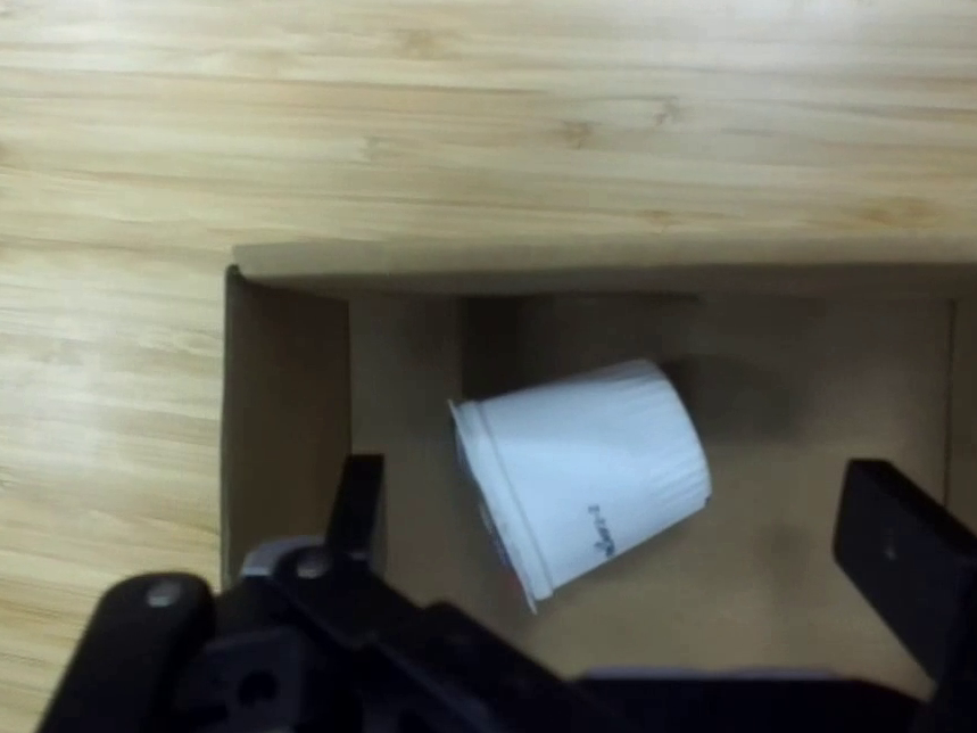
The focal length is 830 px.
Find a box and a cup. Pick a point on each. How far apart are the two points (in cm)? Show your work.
Box: pixel (701, 254), depth ≈ 13.1 cm
Cup: pixel (593, 472), depth ≈ 16.8 cm
Offset across the image ≈ 4.0 cm
Depth offset = 16.8 - 13.1 = 3.7 cm
Total distance = √(offset across the image² + depth offset²) = √(4.0² + 3.7²) = 5.4 cm
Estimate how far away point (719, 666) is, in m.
0.21
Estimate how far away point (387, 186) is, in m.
0.21
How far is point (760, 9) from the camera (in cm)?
19.6
